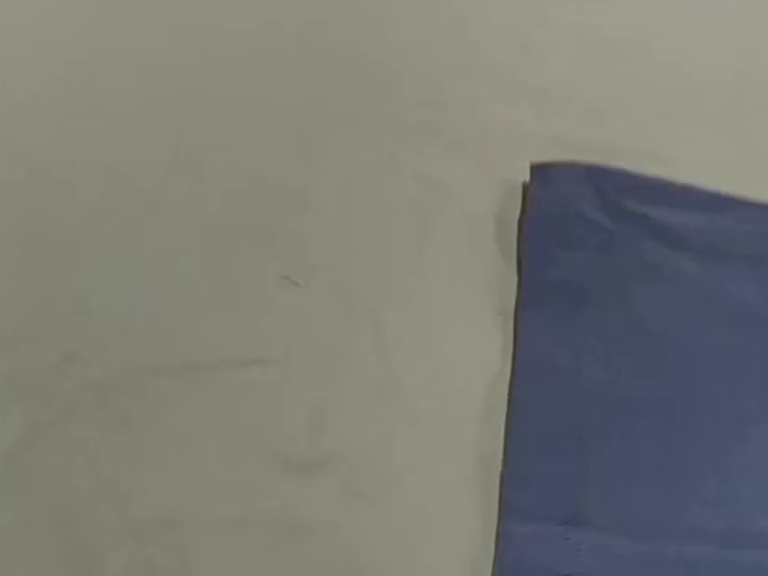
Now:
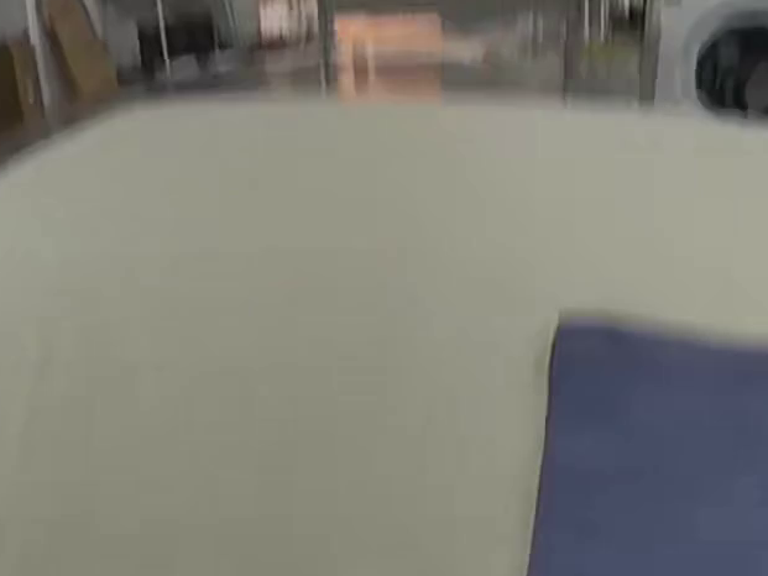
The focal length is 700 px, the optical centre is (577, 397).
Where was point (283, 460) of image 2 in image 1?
[133, 389]
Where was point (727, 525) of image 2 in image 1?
[765, 492]
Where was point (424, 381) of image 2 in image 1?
[333, 258]
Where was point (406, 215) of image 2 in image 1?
[328, 34]
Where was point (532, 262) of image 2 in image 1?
[486, 91]
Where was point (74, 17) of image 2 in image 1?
out of view
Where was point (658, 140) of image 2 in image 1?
out of view
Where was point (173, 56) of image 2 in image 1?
out of view
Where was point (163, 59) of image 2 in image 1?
out of view
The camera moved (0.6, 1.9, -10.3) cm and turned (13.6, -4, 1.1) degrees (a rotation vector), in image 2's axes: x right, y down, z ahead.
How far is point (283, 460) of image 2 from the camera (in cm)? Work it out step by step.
Same point in image 1: (133, 389)
Lens distortion: too large to triangulate
Estimated depth ≈ 30.6 cm
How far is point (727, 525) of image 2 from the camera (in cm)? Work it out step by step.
Same point in image 1: (765, 492)
Lens distortion: small
Without the rotation = (765, 492) rotated by (-13.6, 4, -1.1) degrees = (836, 670)
Shift in y = 670 - 525 = 145 px
Pixels from centre = 670 - 397 = 273 px
Depth = (focal length * move down - pixels from centre * move ahead) / shift = (700 * 1.9 - 273 * (-10.3)) / 145 = (1330 - (-2811.9)) / 145 = 4141.9 / 145 = 28.6 cm
